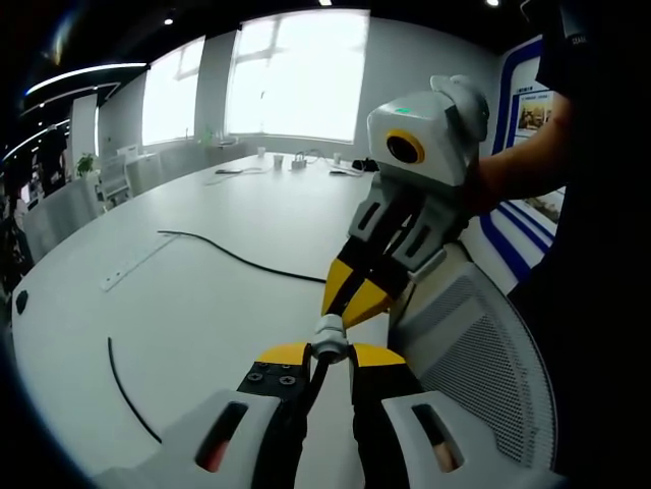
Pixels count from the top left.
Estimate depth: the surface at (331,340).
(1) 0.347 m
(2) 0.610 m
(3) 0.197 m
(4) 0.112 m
4
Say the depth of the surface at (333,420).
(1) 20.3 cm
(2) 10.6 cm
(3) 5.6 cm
1
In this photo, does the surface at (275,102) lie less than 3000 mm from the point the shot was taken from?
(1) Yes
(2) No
1
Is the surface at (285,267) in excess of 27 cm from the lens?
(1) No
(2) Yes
2
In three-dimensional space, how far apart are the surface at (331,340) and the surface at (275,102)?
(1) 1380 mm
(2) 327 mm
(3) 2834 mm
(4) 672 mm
3
